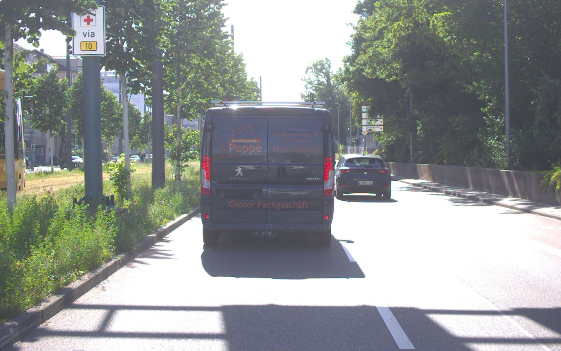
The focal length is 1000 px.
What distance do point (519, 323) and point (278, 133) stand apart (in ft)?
20.2

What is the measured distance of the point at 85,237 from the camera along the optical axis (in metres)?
11.3

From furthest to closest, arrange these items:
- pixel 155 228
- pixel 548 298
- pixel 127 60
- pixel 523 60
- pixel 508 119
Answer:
pixel 508 119
pixel 523 60
pixel 127 60
pixel 155 228
pixel 548 298

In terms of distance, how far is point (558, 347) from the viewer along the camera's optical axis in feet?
25.5

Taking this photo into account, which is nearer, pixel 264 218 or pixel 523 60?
pixel 264 218

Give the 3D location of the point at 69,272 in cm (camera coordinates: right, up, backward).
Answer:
(-207, -99, -992)

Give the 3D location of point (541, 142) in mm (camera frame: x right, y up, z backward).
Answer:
(9008, 990, -34273)

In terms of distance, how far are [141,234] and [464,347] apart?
22.3 ft

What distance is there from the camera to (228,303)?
9857 mm

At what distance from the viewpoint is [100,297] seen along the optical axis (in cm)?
1027

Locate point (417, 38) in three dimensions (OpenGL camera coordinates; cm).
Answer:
(688, 655, -4950)

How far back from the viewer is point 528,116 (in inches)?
1504

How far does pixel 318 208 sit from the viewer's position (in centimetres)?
1449

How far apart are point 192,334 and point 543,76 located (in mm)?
29086

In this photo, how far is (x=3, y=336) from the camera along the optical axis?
7405 mm

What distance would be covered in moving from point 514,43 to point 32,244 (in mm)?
26220

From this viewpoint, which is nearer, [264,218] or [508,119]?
[264,218]

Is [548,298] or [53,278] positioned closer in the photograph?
[53,278]

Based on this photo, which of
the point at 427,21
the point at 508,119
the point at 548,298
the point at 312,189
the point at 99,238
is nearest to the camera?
the point at 548,298

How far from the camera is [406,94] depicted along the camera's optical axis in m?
68.9

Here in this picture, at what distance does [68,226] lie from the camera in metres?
12.1

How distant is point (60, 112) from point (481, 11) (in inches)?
1363

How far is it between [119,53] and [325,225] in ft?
32.1
